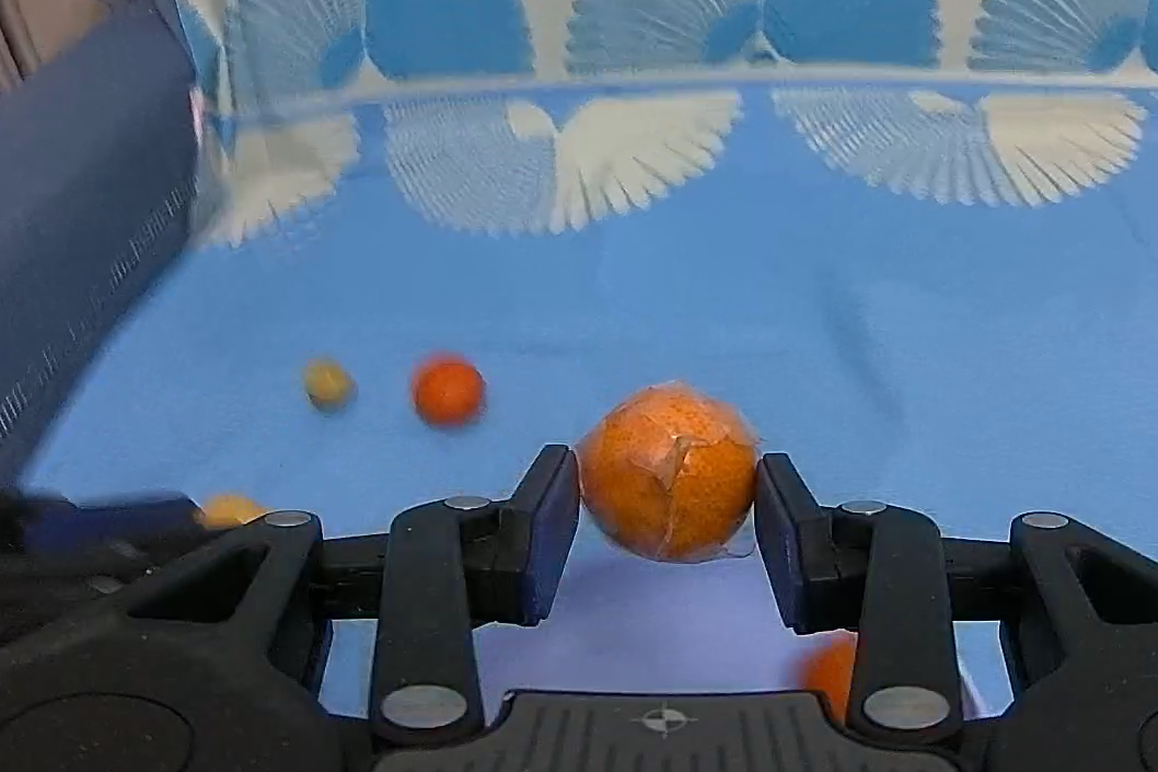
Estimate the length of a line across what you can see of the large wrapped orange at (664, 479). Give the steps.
True span ~ 3.2 cm
Endpoints: (630, 550), (705, 396)
Span in pixels = sqrt((705 - 630)**2 + (550 - 396)**2) = 171 px
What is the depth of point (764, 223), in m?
0.491
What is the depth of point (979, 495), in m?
0.324
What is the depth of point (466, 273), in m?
0.497
